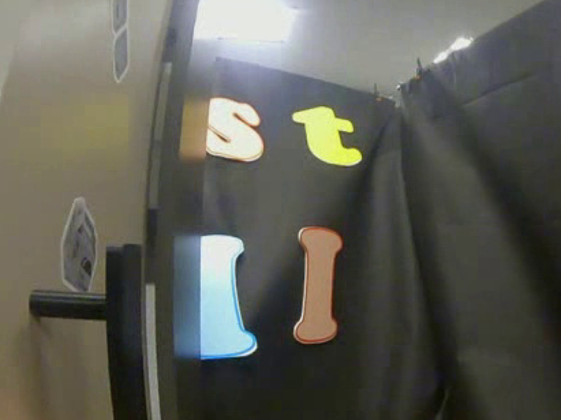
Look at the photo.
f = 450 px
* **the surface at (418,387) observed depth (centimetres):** 100.6
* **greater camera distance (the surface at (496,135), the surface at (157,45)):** surface at (496,135)
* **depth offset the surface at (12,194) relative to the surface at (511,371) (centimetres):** -69.3
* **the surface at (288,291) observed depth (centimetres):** 99.6
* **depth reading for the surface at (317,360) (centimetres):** 98.2
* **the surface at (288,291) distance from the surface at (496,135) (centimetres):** 67.5
